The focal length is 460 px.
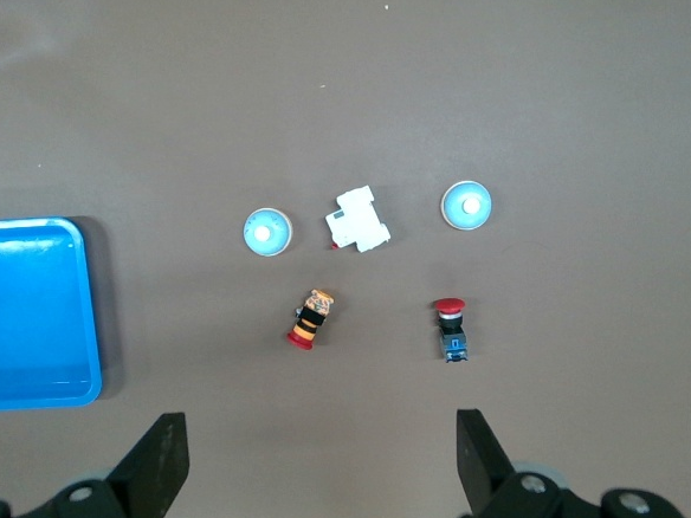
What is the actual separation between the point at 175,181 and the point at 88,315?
0.704 ft

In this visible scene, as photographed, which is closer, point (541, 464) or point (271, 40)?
point (271, 40)

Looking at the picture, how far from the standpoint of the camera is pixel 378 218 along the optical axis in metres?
0.58

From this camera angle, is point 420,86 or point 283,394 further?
point 283,394

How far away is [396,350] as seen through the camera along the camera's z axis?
2.080 ft

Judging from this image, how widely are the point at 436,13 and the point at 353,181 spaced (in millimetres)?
237

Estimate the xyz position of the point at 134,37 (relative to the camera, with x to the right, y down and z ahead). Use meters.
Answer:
(-0.279, -0.294, 0.600)

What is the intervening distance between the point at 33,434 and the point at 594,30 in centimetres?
96.1

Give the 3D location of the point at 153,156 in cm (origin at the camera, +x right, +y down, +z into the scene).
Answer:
(-26.0, -13.9, 61.9)

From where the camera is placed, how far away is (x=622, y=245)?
1.954ft

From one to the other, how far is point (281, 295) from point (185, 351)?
0.16 metres

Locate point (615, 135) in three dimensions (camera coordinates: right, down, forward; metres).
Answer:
(0.348, -0.159, 0.578)

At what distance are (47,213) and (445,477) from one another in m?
0.67

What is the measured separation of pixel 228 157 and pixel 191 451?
42.7 cm

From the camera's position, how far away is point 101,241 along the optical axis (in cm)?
63.9

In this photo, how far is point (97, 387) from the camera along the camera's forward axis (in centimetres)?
63.2

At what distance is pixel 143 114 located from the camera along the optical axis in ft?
2.01

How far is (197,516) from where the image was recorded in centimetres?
68.8

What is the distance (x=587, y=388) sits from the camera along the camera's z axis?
2.048 feet

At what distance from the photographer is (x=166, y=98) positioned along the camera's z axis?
0.61m
